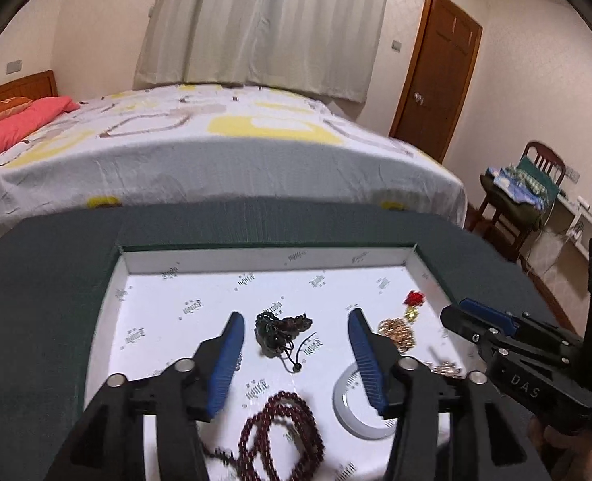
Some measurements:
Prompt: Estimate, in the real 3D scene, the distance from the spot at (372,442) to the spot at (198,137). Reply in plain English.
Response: The Euclidean distance from the spot at (372,442) to the spot at (198,137) measures 454 mm.

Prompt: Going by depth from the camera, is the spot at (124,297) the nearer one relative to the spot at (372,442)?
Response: No.

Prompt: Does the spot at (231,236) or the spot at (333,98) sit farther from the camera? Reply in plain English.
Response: Looking at the spot at (231,236) and the spot at (333,98), the one further back is the spot at (333,98).

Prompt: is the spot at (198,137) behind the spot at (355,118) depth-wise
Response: No.

